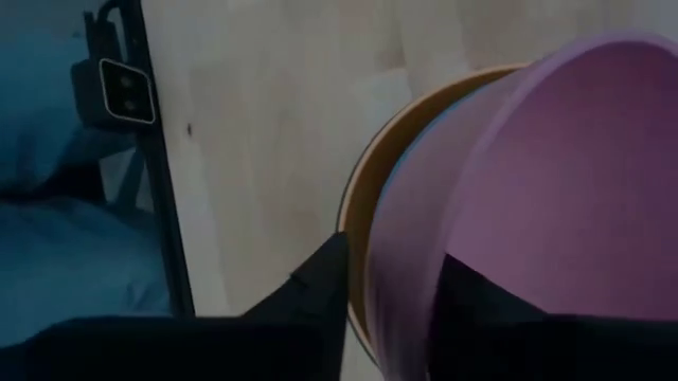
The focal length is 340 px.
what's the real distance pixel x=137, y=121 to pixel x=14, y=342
Roughly 15.1 inches.

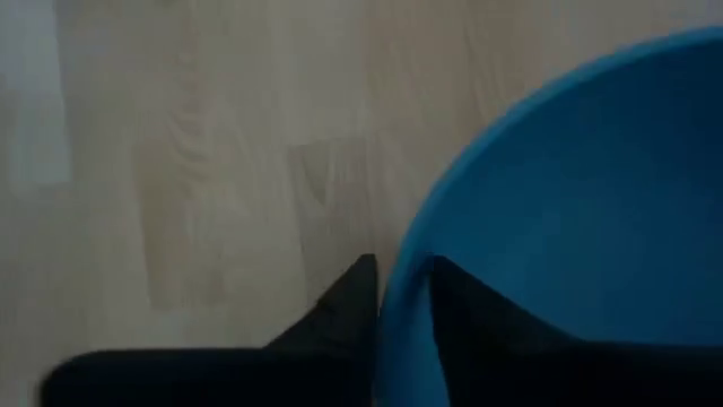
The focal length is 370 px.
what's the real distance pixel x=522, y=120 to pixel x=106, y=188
Roughly 7.9 inches.

